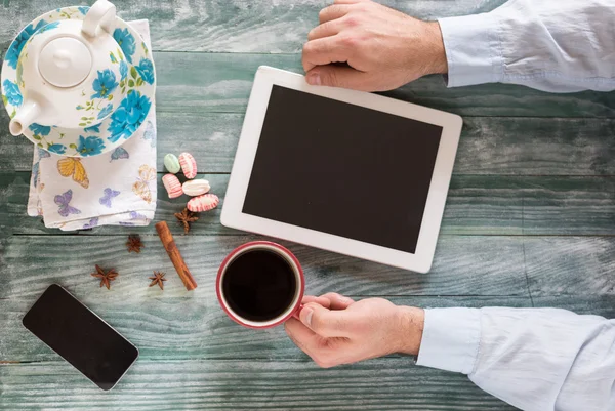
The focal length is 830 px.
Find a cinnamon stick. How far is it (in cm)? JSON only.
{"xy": [175, 255], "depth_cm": 95.6}
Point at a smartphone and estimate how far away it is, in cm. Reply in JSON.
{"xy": [80, 337], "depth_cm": 94.8}
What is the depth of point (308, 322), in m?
0.867
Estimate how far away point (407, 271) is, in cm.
97.9
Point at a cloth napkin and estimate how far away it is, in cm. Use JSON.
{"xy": [99, 179], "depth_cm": 92.8}
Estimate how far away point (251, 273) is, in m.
0.877
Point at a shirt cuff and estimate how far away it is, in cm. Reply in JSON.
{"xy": [473, 49], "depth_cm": 92.8}
